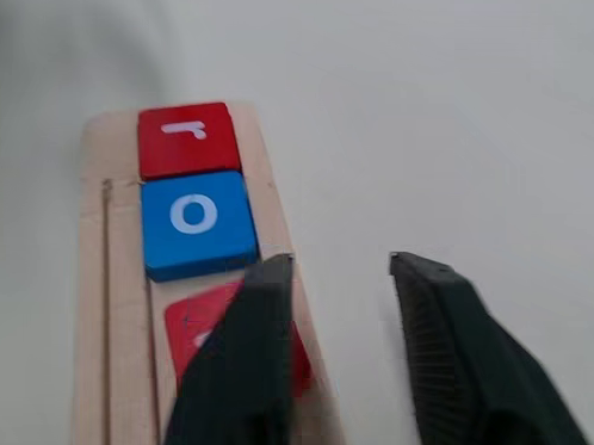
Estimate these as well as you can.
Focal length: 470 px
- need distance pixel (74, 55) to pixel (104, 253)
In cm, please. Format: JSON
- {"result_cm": 10.3}
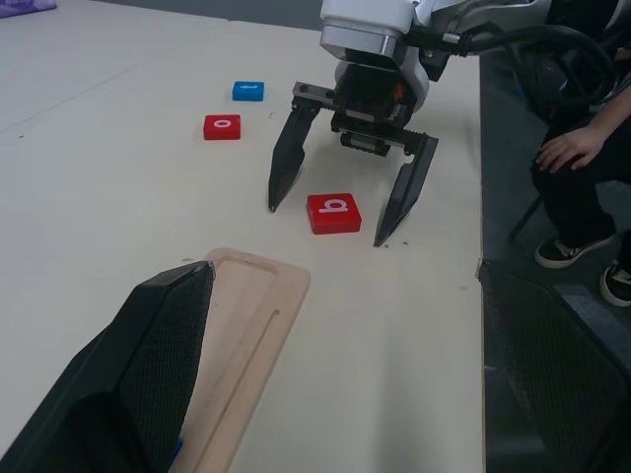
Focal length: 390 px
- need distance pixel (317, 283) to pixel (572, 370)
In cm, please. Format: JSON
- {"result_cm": 15.2}
